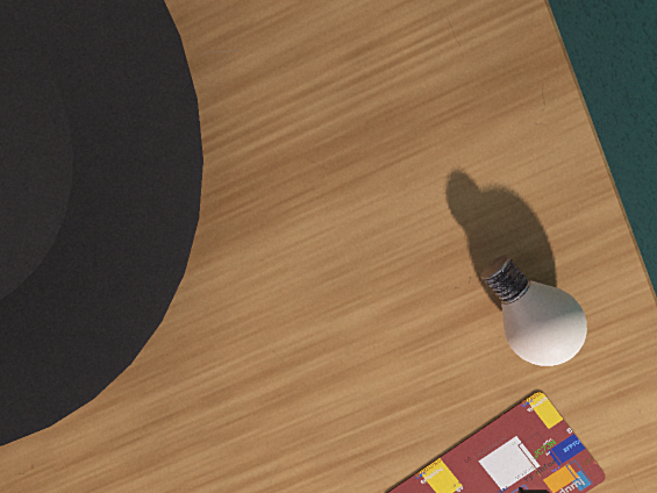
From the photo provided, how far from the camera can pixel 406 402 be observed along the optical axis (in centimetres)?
28.2

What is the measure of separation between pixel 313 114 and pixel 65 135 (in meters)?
0.098

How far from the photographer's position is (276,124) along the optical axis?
0.841 feet

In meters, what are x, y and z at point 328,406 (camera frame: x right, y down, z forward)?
(0.000, 0.070, 0.283)

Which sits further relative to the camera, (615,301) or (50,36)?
(615,301)

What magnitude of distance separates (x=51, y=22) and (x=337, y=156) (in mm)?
119

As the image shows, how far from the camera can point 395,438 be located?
0.285m

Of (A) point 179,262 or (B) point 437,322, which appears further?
(B) point 437,322

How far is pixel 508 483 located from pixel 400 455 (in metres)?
0.050

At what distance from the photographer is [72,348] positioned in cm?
26.5

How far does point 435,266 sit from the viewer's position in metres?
0.268

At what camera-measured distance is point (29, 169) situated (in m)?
0.259

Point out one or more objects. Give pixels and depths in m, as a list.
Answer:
- card (499, 469): 0.287 m
- bulb (536, 315): 0.242 m

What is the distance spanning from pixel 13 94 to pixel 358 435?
0.201 m

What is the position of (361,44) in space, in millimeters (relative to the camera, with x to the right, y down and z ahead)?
(13, -78, 249)

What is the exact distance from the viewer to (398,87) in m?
0.252

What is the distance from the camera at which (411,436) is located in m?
0.285
